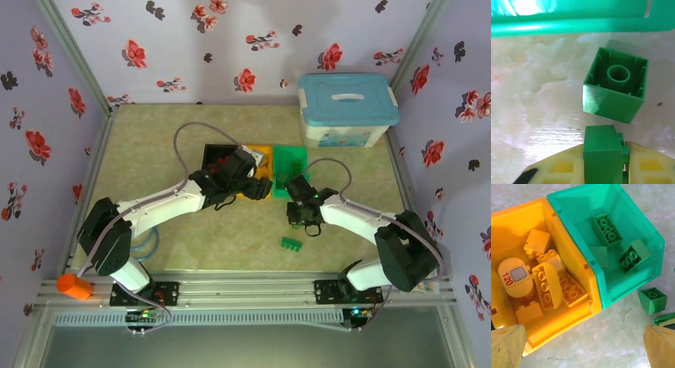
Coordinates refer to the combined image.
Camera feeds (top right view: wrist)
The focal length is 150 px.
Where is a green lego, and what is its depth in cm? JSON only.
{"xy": [600, 147], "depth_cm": 7.3}
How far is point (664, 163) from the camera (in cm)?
6.5
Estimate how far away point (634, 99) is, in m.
0.074
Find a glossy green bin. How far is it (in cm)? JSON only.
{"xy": [576, 23], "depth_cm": 6.9}
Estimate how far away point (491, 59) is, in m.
0.111
